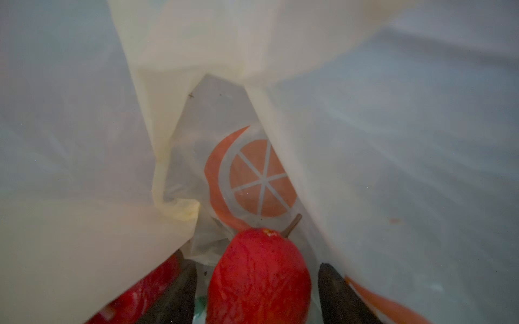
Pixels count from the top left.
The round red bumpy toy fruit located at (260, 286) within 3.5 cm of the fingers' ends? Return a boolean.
true

